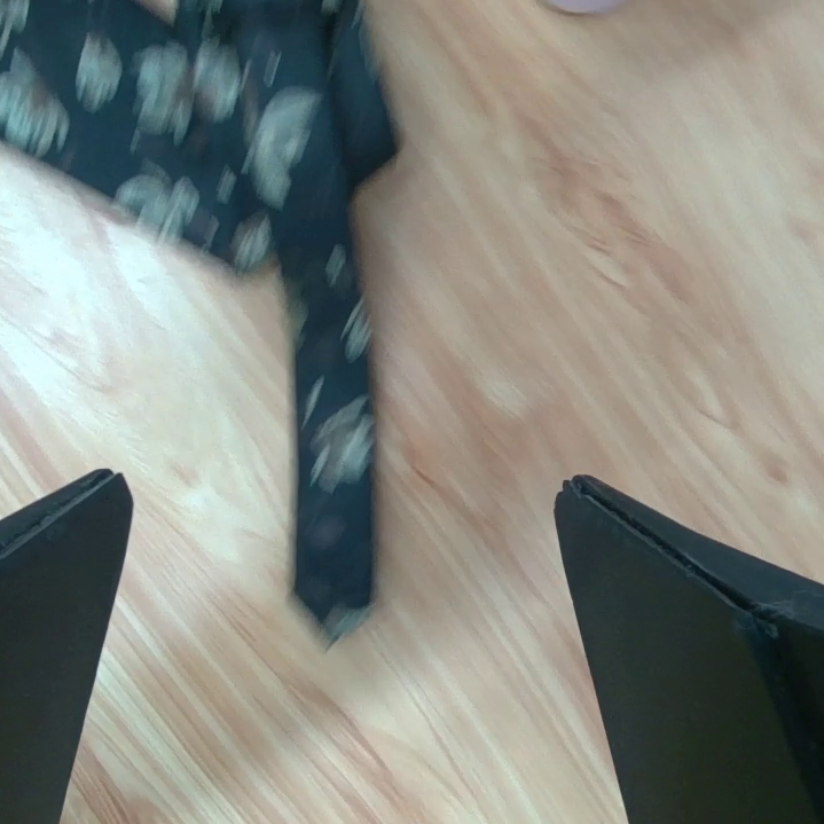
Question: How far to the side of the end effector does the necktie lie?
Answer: left by 5.4 cm

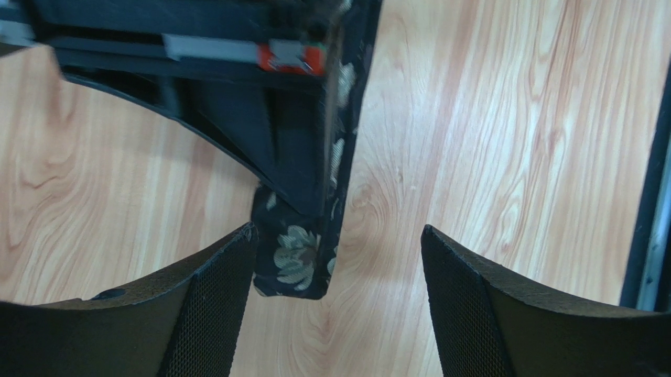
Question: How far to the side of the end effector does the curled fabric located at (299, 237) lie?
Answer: left by 2.0 cm

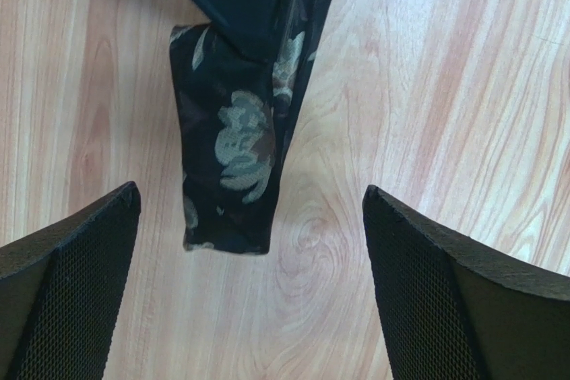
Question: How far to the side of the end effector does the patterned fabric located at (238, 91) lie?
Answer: left by 0.4 cm

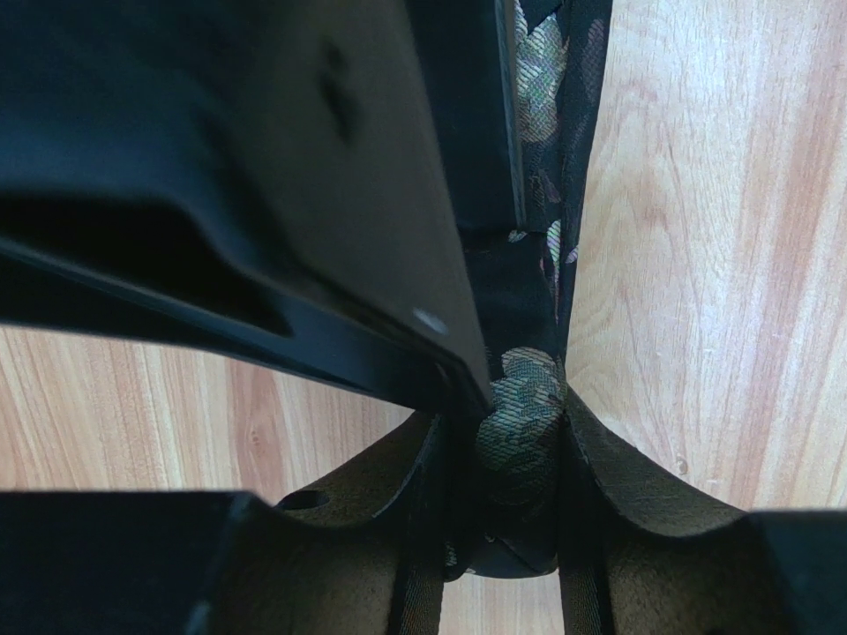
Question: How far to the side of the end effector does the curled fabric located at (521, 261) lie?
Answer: right by 0.3 cm

